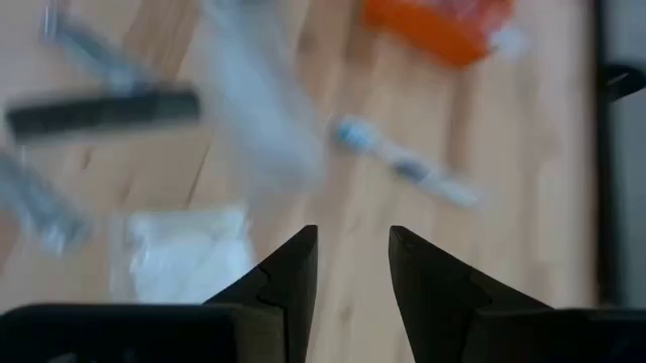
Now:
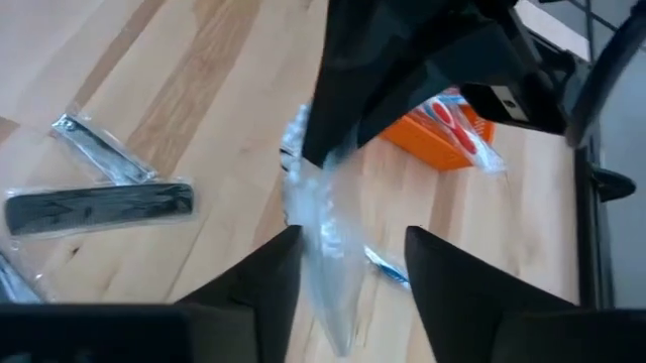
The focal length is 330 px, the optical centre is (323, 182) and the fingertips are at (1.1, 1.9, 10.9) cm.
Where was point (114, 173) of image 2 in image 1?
[116, 75]
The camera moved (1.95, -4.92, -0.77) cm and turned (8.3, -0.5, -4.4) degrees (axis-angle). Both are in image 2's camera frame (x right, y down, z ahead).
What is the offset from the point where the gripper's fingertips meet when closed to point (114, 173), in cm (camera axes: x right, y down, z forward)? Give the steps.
Same point in image 1: (116, 75)
Lens distortion: small
With the camera's turn undone = (116, 75) rotated by (-8.3, 0.5, 4.4) degrees = (134, 112)
Disparity in y = 112 - 173 = -61 px
Pixels from centre = 112 - 182 = -70 px
Depth = (focal length × move down - pixels from centre × move ahead) / disparity = (330 × (-4.92) - (-70) × (-0.77)) / (-61) = (-1623.6 - 53.9) / (-61) = -1677.5 / (-61) = 27.5 cm
Right of the camera ≈ -17.6 cm
Down from the camera ≈ -0.7 cm
From the fingertips = (right, down, depth) - fingertips = (-17.6, -0.7, 27.5) - (1.1, 1.9, 10.9) = (-18.7, -2.6, 16.6) cm
Would the fingertips close on that exact spot? no
